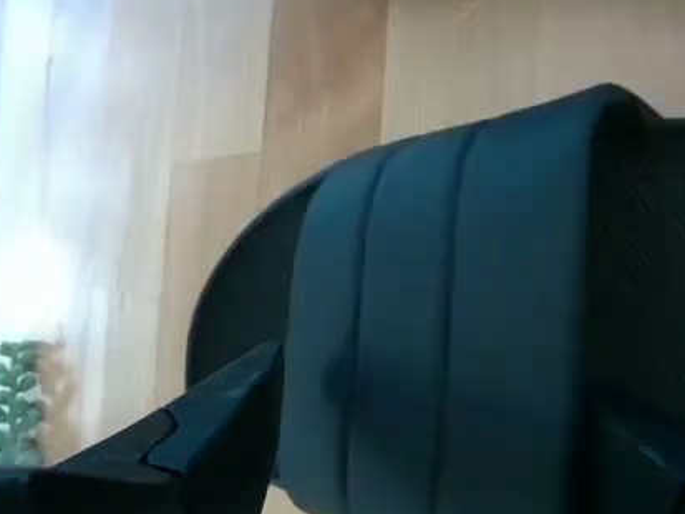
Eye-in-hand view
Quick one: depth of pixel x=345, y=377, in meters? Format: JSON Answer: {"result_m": 0.106}
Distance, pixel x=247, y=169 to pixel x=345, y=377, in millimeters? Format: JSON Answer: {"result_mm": 109}
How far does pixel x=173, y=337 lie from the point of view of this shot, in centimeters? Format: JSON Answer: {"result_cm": 20.7}
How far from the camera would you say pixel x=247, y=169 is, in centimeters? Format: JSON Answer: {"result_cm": 19.4}
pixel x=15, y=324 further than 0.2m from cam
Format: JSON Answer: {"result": true}
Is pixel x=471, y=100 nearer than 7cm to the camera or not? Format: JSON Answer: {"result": false}
